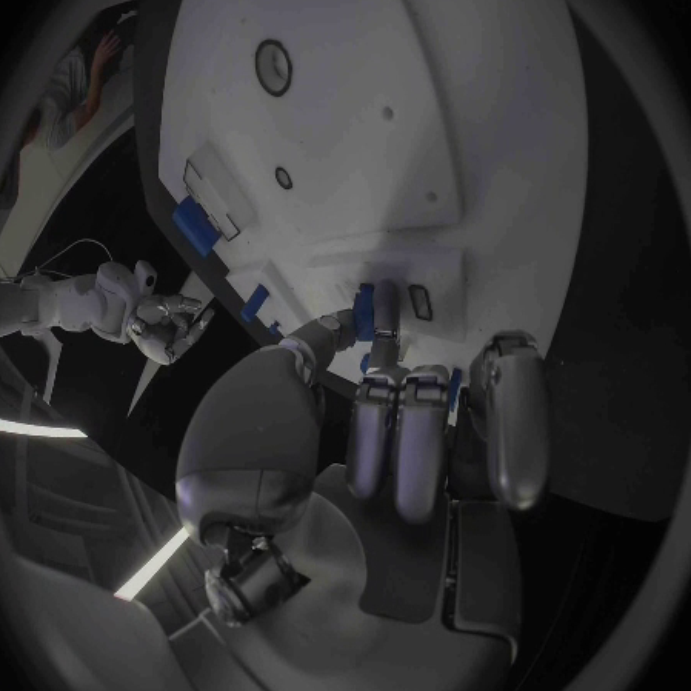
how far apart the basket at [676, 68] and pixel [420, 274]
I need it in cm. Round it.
I don't see the basket anywhere in the frame.

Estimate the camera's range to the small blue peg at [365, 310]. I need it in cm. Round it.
12 centimeters

